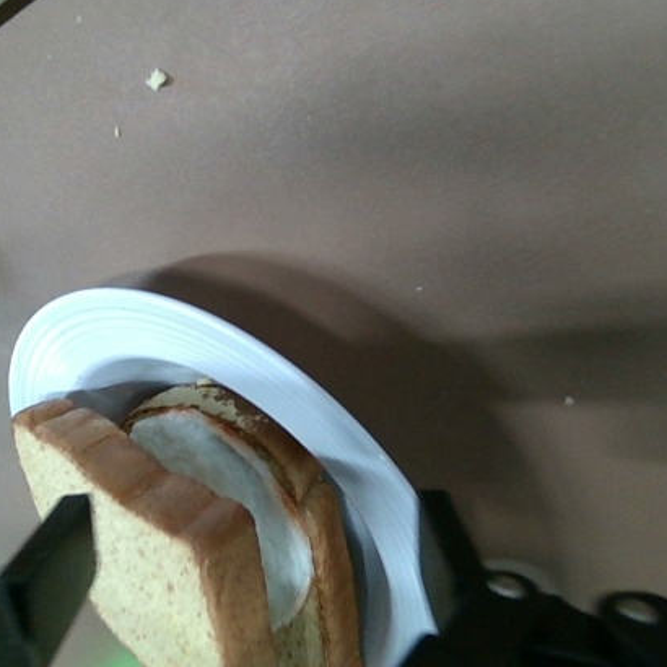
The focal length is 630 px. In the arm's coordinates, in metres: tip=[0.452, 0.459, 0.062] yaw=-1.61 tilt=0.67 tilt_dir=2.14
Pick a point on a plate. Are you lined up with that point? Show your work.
Plate: at (104, 345)
Spot straight below the gripper: (326, 427)
Gap right in the image ~ -0.091 m
Gap up in the image ~ -0.001 m
Image right, in the arm's axes = (cos(yaw), sin(yaw)) = (cos(-1.61), sin(-1.61)) = (-0.039, -0.999)
Image up, in the arm's axes = (-sin(yaw), cos(yaw)) = (0.999, -0.039)
Move = gap right * image right + gap up * image up = -0.091 * (-0.039, -0.999) + (-0.001) * (0.999, -0.039) = (0.003, 0.091) m
Goal = tip + move = (0.452, 0.459) + (0.003, 0.091) = (0.455, 0.550) m
Length of the move = sqrt(0.003**2 + 0.091**2) = 0.091 m
Lined up (within 0.02 m)? 0.091 >= 0.02, so no
